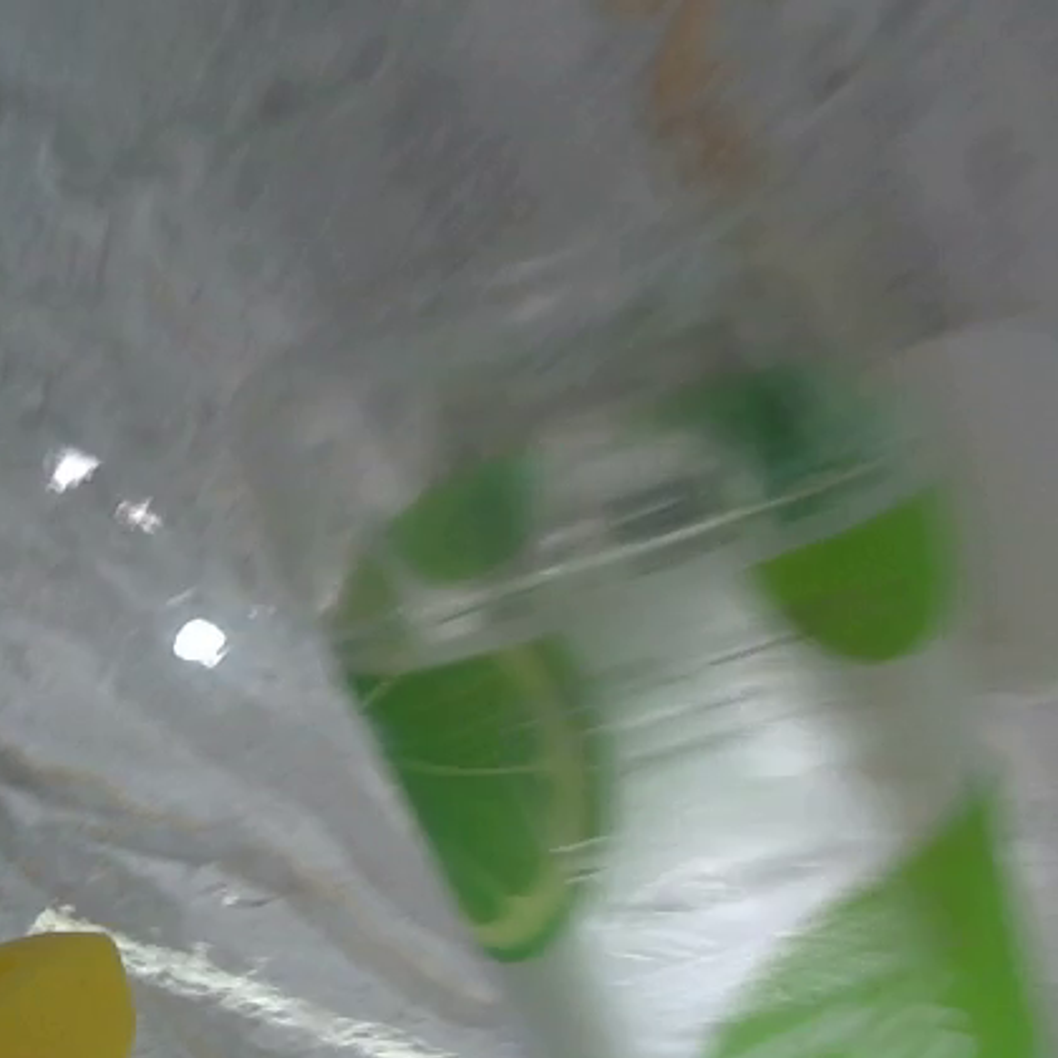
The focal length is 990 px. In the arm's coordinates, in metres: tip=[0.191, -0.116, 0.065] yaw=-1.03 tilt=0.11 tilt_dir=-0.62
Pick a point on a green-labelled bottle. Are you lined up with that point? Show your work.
Green-labelled bottle: at (782, 830)
Where the gripper would land: (565, 689)
Error right in the image ~ 0.017 m
Error up in the image ~ 0.013 m, after correcting for the viewing angle (in raw pixels, the point is below the landing spot)
Image right, in the arm's axes = (cos(yaw), sin(yaw)) = (cos(-1.03), sin(-1.03)) = (0.515, -0.857)
Image up, in the arm's axes = (-sin(yaw), cos(yaw)) = (0.857, 0.515)
Move = error right * image right + error up * image up = 0.017 * (0.515, -0.857) + 0.013 * (0.857, 0.515) = (0.020, -0.008) m
New position = tip + move = (0.191, -0.116) + (0.020, -0.008) = (0.211, -0.124) m
Distance to move = sqrt(0.020**2 + (-0.008)**2) = 0.022 m
Lined up (within 0.02 m)? 0.022 >= 0.02, so no
